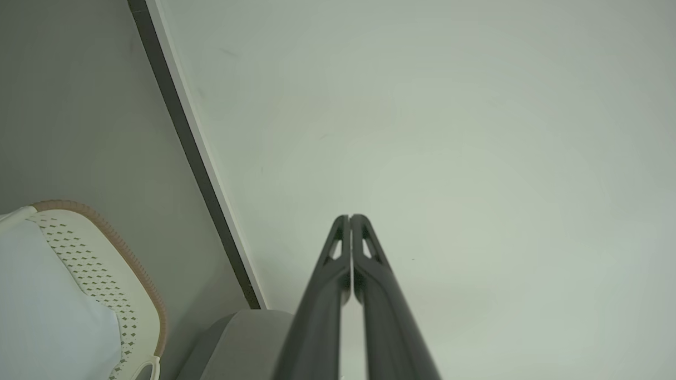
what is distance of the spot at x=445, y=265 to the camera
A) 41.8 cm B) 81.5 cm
B
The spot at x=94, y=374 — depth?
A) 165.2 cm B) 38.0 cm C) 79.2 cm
B
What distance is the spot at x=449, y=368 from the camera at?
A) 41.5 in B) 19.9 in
A
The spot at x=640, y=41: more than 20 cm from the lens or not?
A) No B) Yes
B
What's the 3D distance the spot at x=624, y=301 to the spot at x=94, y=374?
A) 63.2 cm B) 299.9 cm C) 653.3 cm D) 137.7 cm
D
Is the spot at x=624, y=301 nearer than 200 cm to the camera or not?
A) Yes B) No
A
